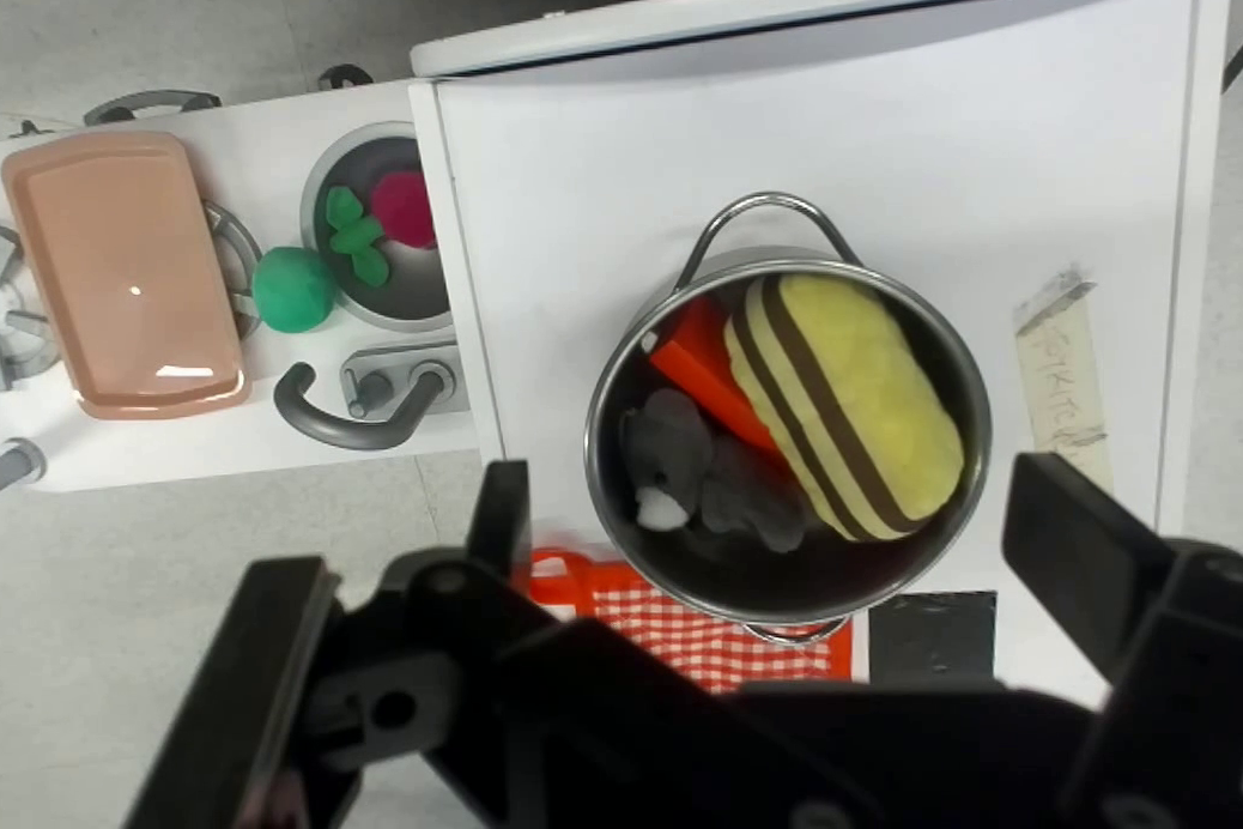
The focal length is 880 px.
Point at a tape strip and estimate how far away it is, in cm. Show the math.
Position in the image: (1063, 380)
Edges: (1023, 387), (1099, 379)
Span in the image = sqrt((1099 - 1023)^2 + (387 - 379)^2) = 76 px
True span: about 2.6 cm
Depth = focal length * true span / span in the image = 880 * 2.6 / 76 = 30.1 cm
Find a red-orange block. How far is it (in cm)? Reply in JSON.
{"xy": [719, 374], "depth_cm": 28.9}
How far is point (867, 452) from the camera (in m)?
0.253
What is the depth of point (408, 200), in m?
0.696
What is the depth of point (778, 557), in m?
0.298
